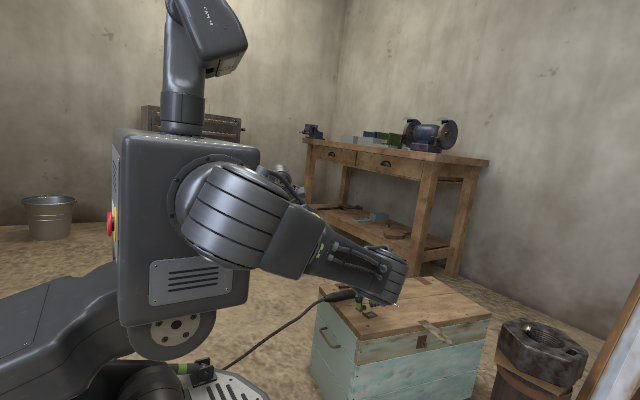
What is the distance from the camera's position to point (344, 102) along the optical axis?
11.423 ft

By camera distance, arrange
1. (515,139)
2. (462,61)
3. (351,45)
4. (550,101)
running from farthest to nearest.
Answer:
1. (351,45)
2. (462,61)
3. (515,139)
4. (550,101)

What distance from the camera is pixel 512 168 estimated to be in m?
2.077

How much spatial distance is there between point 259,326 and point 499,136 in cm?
193.6

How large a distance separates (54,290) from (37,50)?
2545 mm

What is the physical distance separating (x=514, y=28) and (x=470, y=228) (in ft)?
4.474

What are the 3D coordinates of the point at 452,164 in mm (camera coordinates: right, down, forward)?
(861, -231, 2051)

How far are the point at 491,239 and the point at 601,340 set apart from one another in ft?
2.500

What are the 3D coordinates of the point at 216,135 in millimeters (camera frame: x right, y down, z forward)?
(-814, -507, 2481)

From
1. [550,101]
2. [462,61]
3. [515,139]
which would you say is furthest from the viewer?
[462,61]

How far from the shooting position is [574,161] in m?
1.807

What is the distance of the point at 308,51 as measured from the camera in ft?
10.842

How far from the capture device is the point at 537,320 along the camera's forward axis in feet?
6.042

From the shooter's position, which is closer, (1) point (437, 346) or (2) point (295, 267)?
(2) point (295, 267)

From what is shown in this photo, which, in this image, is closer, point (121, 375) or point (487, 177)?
point (121, 375)

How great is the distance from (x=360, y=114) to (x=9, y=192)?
9.651 ft

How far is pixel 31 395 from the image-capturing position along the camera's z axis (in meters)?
0.375

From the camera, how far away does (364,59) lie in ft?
10.554

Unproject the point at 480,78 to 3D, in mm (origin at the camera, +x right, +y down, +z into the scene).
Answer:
(1143, -865, 2246)

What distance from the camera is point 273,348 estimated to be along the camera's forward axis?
1.319 metres

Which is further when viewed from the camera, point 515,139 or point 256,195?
point 515,139

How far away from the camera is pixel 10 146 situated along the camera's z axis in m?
2.194

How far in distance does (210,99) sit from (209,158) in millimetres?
2749
